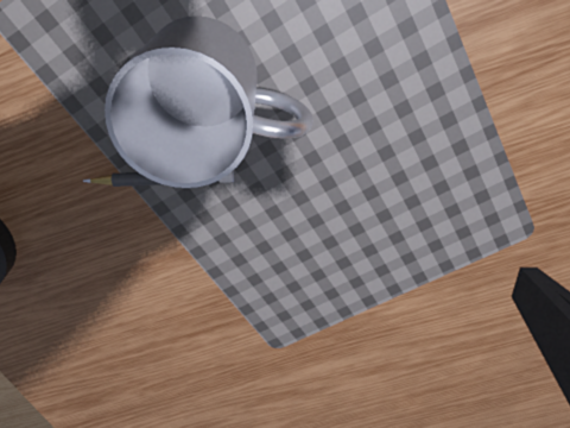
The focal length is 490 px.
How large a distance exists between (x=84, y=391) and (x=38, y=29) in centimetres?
35.4

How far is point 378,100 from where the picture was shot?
0.350m

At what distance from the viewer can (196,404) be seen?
516mm

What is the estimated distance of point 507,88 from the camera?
1.145 feet

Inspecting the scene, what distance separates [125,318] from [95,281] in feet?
0.155

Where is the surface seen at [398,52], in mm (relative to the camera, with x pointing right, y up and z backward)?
(77, 109, -334)

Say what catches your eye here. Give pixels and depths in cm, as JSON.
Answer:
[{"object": "mug", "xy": [192, 105], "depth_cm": 34.5}]

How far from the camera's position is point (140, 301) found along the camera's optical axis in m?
0.442

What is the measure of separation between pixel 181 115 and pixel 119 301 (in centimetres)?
19.0

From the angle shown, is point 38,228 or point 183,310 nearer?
point 38,228

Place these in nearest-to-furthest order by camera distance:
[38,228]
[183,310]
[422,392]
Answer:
[38,228]
[183,310]
[422,392]

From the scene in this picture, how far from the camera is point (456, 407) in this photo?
0.527 metres

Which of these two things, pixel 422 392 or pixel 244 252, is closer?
pixel 244 252

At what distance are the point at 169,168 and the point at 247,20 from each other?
0.371 ft

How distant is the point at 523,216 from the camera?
15.89 inches

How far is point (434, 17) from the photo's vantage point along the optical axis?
1.058 ft

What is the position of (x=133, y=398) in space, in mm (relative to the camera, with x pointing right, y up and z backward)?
(-157, -191, -509)

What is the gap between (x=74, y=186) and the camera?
0.381m
